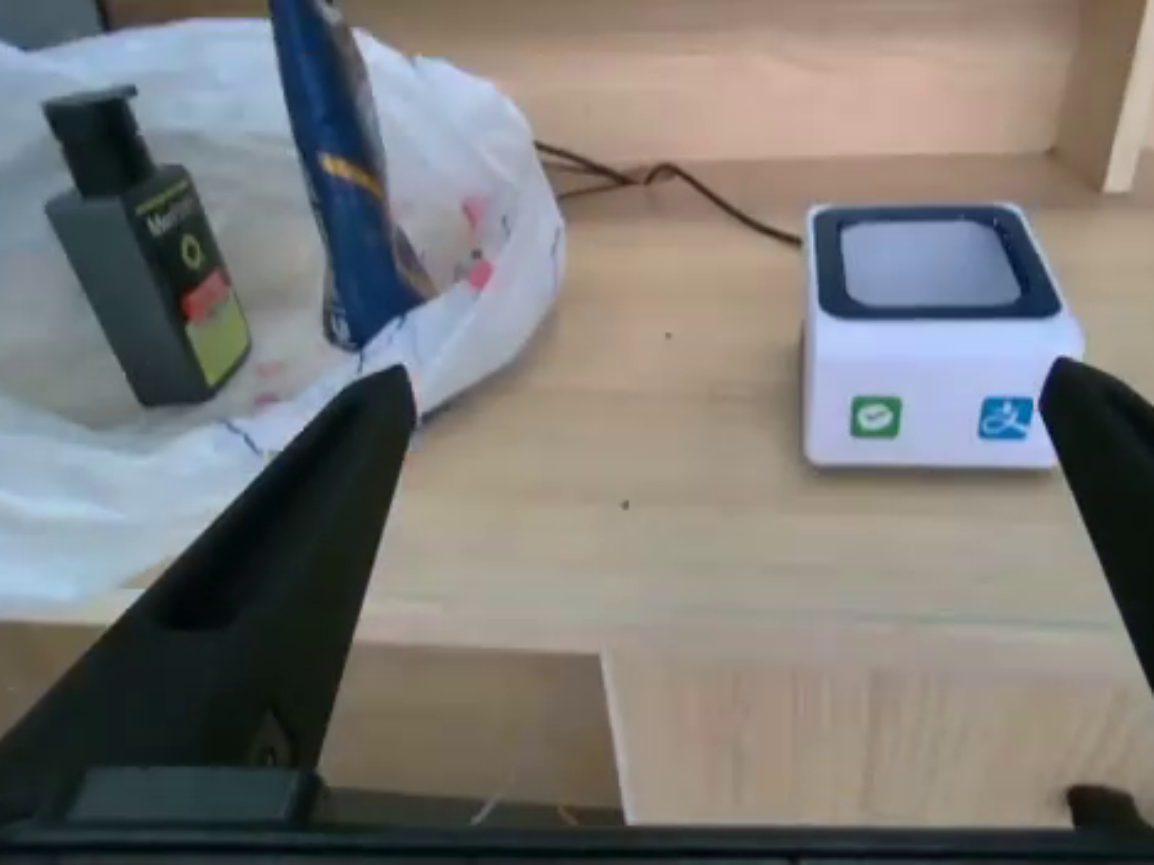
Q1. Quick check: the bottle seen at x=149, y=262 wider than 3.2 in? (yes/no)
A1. no

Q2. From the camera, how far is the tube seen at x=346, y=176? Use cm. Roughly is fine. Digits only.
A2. 31

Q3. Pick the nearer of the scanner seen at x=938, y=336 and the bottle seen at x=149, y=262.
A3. scanner

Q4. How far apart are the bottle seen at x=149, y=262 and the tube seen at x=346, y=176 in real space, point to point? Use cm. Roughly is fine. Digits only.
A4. 11

